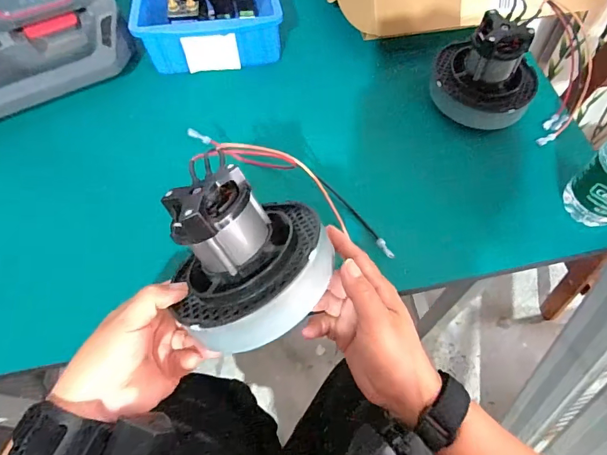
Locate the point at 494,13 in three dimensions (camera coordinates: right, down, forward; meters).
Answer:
(0.217, -0.242, 0.424)

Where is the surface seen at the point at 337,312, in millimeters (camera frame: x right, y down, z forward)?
(31, 71, 356)

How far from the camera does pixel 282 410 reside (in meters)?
1.05

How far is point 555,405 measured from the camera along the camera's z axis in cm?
64.4

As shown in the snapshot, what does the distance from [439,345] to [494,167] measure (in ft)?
2.41

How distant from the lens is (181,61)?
531mm

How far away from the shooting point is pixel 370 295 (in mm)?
305

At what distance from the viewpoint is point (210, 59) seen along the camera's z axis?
0.53 metres

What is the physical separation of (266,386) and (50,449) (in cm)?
81.9

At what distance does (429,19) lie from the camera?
0.50 meters

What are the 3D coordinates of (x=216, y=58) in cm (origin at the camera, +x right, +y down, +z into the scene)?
(-10.9, -22.0, 53.3)

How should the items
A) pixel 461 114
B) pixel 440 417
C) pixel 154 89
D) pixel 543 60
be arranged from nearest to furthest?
pixel 440 417, pixel 461 114, pixel 154 89, pixel 543 60

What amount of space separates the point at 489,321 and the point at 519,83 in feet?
2.71

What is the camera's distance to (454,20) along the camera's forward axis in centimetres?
51.4

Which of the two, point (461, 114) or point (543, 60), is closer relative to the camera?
point (461, 114)

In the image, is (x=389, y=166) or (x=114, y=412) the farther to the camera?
(x=389, y=166)

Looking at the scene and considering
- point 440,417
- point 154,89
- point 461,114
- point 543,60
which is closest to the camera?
point 440,417

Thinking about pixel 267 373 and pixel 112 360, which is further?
pixel 267 373

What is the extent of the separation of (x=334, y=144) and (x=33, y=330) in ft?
1.52

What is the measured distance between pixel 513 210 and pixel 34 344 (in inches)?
25.10

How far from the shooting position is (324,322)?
0.36 metres

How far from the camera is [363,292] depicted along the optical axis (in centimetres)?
30.6

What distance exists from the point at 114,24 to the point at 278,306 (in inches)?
16.90
